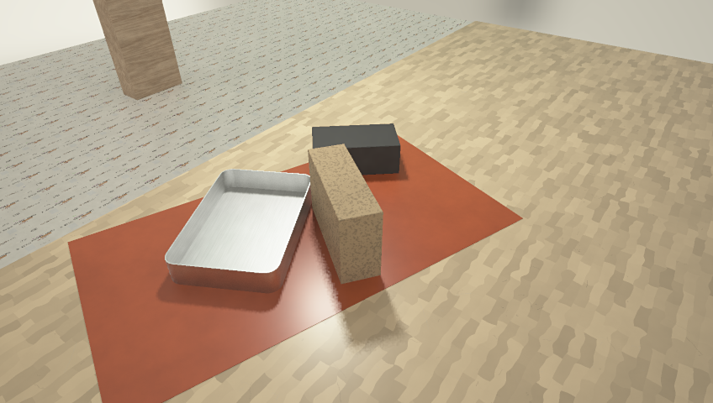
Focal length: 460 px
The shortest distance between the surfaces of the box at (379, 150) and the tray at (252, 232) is 0.051 meters.
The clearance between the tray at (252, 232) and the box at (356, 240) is 0.004 meters.
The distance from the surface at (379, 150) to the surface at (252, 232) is 0.282 meters.
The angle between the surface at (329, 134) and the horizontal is 0 deg.
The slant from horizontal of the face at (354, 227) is 90 deg.
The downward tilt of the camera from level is 37 deg.
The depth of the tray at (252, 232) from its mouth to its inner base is 0.039 meters.
